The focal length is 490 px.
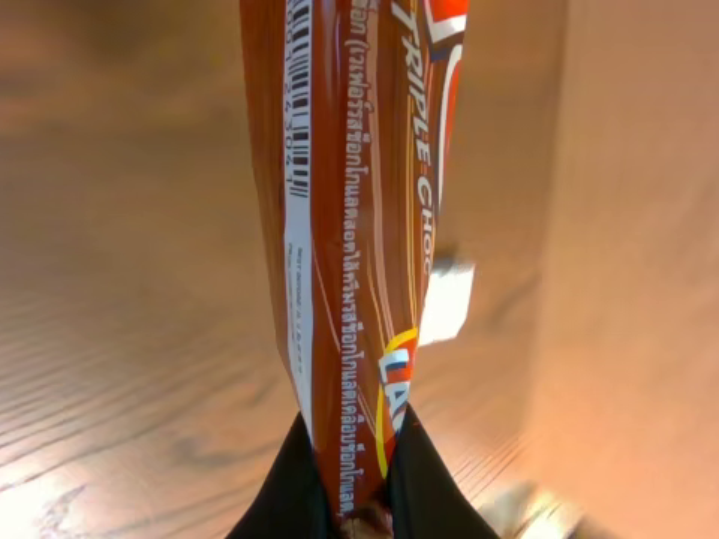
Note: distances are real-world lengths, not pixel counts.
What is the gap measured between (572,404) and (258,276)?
1.593 feet

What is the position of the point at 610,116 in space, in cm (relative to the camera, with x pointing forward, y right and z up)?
(51.2, 26.2, 16.1)

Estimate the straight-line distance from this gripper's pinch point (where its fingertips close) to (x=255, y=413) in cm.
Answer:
23.5

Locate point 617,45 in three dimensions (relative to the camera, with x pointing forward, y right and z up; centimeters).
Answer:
(49.2, 26.0, 22.6)

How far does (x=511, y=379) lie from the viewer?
0.530m

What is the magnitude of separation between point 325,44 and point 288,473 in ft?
0.189

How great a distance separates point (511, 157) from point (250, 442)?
0.317 meters

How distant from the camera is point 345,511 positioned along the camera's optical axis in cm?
6.6

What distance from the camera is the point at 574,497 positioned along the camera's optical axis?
0.673 meters

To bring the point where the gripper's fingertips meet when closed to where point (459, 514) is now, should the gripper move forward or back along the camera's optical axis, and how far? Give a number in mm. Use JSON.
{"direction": "back", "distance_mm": 36}

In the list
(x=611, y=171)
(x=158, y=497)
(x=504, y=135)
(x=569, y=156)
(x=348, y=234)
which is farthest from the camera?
(x=611, y=171)

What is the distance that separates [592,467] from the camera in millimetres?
657

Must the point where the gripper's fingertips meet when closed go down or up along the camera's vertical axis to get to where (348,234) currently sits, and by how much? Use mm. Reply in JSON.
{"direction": "up", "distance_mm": 39}

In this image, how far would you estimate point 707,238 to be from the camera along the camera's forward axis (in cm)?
59.9

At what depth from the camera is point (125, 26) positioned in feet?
0.700

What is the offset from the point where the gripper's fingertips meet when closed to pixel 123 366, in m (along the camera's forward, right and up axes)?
(0.155, -0.120, -0.016)

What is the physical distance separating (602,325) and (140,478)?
1.723 ft

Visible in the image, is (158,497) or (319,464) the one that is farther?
(158,497)

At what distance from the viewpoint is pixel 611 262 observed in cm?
56.9

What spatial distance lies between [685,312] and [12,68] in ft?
2.331

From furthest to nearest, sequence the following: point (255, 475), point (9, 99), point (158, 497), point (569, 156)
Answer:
point (569, 156), point (255, 475), point (158, 497), point (9, 99)

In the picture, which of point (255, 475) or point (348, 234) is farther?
point (255, 475)

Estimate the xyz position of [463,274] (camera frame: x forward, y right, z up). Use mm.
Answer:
(425, 90, -5)

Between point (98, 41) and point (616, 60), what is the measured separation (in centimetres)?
48.5

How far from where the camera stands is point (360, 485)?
2.61 inches

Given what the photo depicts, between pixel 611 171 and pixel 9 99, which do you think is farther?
pixel 611 171

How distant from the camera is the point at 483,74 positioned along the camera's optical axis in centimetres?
38.0
